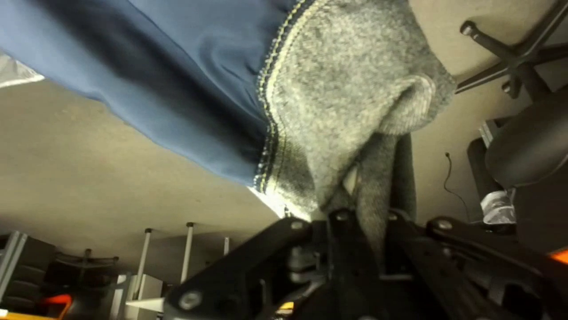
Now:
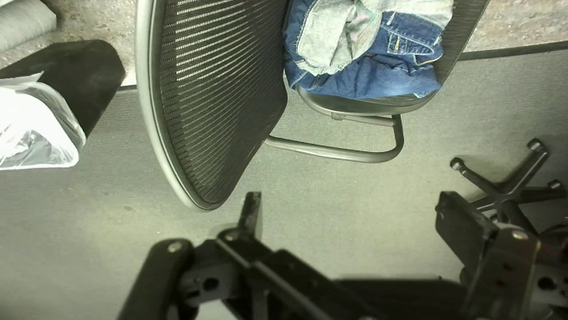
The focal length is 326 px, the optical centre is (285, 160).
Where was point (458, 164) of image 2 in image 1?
[469, 28]
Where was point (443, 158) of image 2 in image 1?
[453, 24]
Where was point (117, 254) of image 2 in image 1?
[131, 170]
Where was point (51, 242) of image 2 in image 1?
[65, 166]
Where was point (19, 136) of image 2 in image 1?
out of view
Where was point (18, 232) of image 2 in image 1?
[32, 160]
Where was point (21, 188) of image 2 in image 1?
[16, 116]
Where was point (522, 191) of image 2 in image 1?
[539, 51]
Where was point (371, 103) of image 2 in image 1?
out of view
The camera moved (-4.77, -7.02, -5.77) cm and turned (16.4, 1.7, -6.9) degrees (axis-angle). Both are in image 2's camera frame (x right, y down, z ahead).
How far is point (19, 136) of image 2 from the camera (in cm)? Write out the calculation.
Same point in image 1: out of view, so can't triangulate
Depth ≈ 111.8 cm
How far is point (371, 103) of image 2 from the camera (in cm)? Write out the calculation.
Same point in image 1: out of view, so can't triangulate
Depth ≈ 93.1 cm
